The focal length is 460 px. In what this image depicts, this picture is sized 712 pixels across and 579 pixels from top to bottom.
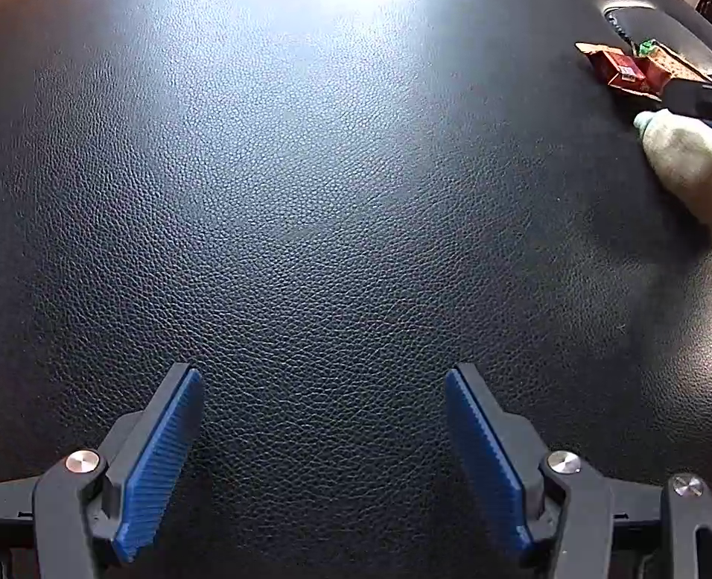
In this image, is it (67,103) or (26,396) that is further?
(67,103)

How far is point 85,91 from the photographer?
0.192m

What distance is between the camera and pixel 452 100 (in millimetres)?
210

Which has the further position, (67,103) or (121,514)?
(67,103)

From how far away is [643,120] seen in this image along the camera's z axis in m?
0.211

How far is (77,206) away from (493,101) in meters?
0.202

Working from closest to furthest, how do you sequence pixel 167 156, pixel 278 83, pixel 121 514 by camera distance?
pixel 121 514 → pixel 167 156 → pixel 278 83

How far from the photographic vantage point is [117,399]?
0.130m

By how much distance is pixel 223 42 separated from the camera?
0.216 m

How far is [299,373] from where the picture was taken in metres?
0.142

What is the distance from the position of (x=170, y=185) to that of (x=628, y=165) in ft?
0.733

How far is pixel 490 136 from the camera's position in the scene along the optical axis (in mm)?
201

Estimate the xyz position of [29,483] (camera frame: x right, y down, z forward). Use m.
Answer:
(-0.064, 0.041, 0.069)

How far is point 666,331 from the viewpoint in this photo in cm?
16.2

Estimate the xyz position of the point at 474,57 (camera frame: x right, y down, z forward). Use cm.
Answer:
(7.0, -13.0, 23.1)

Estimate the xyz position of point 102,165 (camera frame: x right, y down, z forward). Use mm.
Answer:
(-109, -52, 171)

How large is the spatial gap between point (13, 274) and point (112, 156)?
0.068 m

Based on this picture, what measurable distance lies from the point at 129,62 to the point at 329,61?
110 millimetres

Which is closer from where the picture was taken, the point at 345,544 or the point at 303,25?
the point at 345,544

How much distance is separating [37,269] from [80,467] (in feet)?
0.363

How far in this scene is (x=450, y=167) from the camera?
0.189 meters

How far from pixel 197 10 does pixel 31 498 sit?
0.271m

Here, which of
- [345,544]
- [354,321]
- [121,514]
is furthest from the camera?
[354,321]
